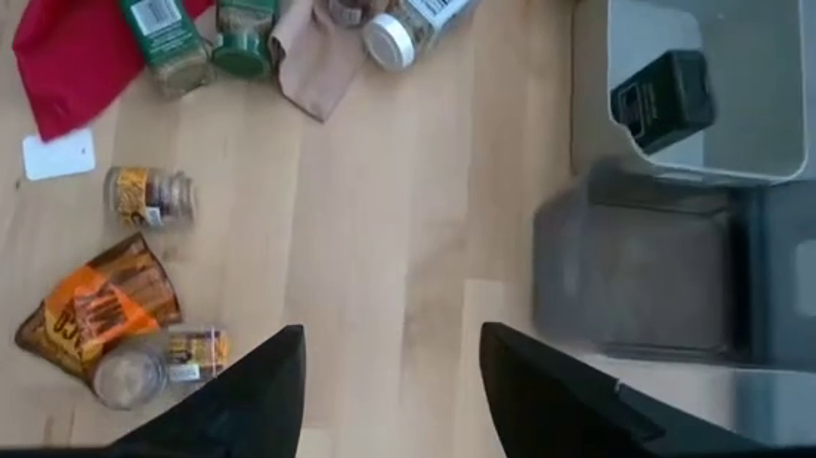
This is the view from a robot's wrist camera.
If someone blew on the white bin at (750,149) from the side facing away from the middle of the photo, which way would it drift in the image, right or left? Format: JSON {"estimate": "left"}
To push the small brown jar at (148,192) off the farther of the photo's left and right edges, which side of it do I poke, left or right? Format: JSON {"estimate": "left"}
From the camera, which is not to the left of the other, the small brown jar at (148,192) or the round white cap at (388,42)? Format: JSON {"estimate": "the round white cap"}
If the image were mirrored left to right before planning, on which side, left or right, would the white bin at (750,149) appear? Format: JSON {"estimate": "left"}
